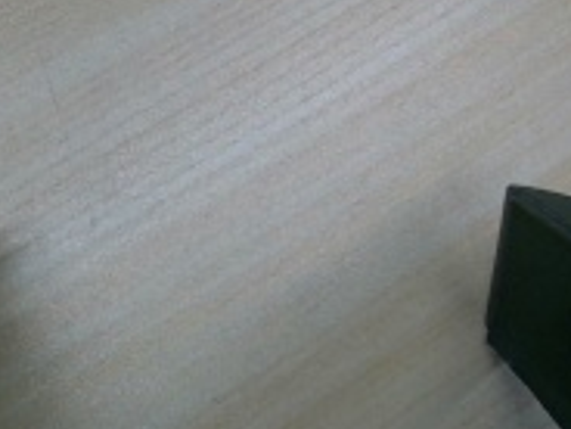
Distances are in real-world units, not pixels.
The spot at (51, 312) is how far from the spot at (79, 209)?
roughly 19 millimeters
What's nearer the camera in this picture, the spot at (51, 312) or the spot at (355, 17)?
the spot at (51, 312)
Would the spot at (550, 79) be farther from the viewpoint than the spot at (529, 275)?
yes
